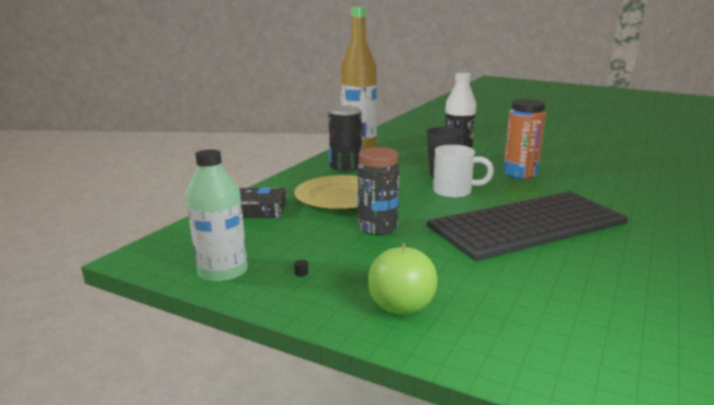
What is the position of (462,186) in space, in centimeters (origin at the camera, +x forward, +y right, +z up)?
(96.6, 18.9, 3.0)

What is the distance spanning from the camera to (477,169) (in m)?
1.112

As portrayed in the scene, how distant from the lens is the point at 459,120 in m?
1.077

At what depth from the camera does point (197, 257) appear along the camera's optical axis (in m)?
0.705

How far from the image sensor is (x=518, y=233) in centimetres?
78.9

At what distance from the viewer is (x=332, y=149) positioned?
42.79 inches

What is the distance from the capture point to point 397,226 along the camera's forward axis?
2.755 feet

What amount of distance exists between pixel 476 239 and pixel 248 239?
335 mm

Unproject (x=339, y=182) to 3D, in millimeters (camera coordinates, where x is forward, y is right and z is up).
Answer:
(1016, -32, 37)

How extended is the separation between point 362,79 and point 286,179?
26.4 cm

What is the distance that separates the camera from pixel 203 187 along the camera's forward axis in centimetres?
66.8

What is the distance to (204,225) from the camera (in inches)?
26.73

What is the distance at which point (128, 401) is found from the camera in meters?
1.661

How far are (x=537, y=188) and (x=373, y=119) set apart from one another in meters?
0.380

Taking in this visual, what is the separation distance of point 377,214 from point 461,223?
0.130 m

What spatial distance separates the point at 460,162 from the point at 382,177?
0.722 feet

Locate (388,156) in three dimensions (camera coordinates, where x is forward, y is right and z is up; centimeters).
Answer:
(78.6, 4.6, 6.6)
